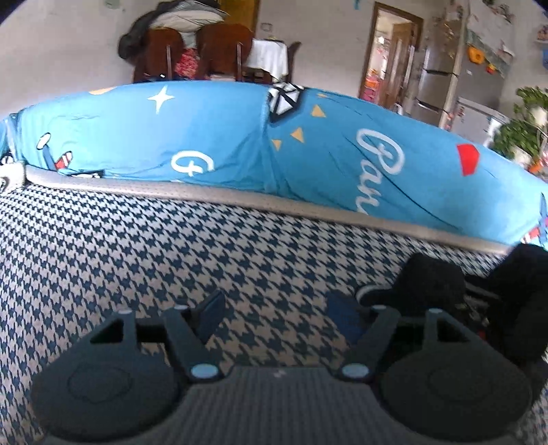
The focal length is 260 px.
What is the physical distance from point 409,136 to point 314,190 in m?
0.17

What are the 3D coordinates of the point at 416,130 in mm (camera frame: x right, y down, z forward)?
(216, -167, 337)

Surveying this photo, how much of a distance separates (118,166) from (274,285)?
1.172 ft

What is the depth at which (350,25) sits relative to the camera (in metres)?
2.75

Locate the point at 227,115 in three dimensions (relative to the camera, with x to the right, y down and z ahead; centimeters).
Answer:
(-7.8, -18.0, 34.6)

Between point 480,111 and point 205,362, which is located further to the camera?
point 480,111

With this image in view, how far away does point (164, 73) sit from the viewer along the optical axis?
1.23 meters

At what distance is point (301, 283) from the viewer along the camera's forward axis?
0.897ft

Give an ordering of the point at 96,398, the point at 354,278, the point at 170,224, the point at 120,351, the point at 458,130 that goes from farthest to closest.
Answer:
the point at 458,130 > the point at 170,224 > the point at 354,278 > the point at 120,351 > the point at 96,398

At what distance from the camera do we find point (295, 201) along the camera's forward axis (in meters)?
0.38

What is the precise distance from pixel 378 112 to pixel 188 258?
342 mm

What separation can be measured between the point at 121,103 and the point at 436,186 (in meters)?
0.56

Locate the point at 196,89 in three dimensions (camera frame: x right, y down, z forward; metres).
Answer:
(-0.131, -0.232, 0.341)

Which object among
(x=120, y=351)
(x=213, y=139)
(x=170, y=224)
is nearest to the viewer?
(x=120, y=351)

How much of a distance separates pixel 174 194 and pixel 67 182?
250mm

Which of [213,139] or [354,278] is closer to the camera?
[354,278]

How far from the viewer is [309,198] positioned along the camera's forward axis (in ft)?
1.25

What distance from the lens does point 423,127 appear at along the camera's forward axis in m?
0.34

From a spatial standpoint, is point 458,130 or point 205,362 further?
point 458,130

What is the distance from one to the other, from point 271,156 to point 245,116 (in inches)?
2.90

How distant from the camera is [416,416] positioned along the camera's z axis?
0.04m

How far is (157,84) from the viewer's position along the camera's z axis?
346 millimetres

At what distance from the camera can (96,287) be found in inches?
9.04
